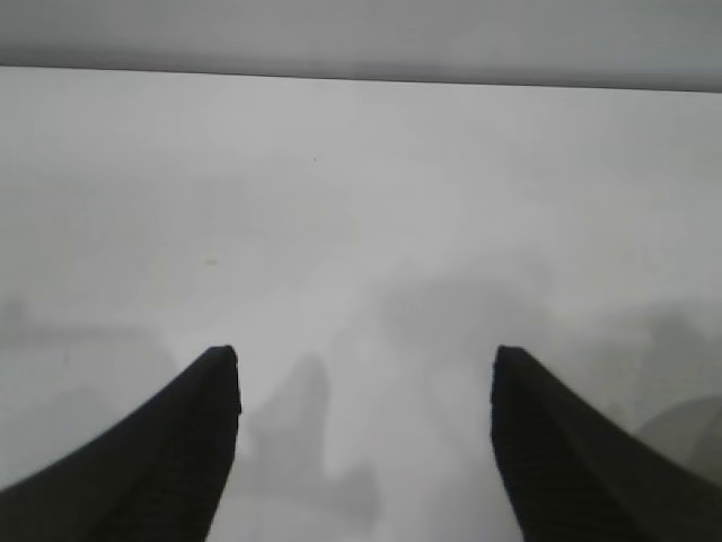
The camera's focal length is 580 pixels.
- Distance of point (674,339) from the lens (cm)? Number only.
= 33.0
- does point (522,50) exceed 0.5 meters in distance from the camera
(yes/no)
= No
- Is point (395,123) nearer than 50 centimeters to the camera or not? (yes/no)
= Yes
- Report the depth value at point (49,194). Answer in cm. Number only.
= 24.2
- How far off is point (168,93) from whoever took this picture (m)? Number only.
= 0.275
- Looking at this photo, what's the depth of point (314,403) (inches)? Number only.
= 9.9
